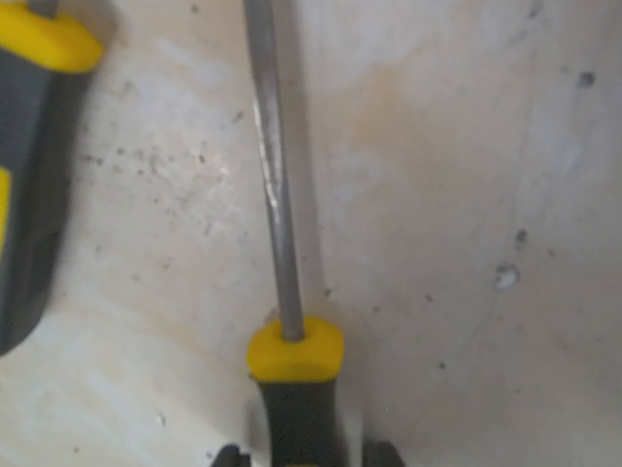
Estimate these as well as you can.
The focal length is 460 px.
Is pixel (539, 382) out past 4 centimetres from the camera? yes
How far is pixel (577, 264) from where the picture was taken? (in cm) ~7.6 centimetres
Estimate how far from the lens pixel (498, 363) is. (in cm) ~8.6 centimetres
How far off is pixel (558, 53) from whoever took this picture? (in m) ~0.063 metres
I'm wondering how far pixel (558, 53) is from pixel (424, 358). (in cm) ~5.2 centimetres
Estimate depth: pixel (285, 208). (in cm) ~7.7 centimetres
